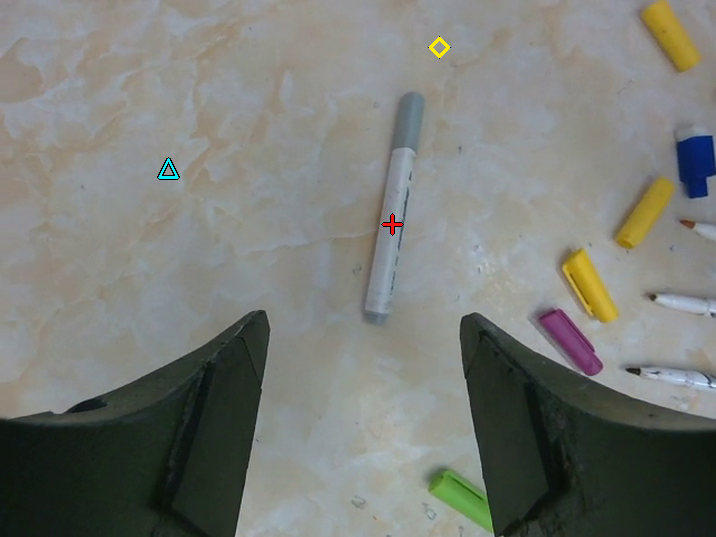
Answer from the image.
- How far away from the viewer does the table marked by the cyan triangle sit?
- 22.5 cm
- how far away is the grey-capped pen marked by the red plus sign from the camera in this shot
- 22.8 cm
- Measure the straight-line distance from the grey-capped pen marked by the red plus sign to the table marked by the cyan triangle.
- 11.9 cm
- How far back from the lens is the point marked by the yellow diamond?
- 24.0 cm
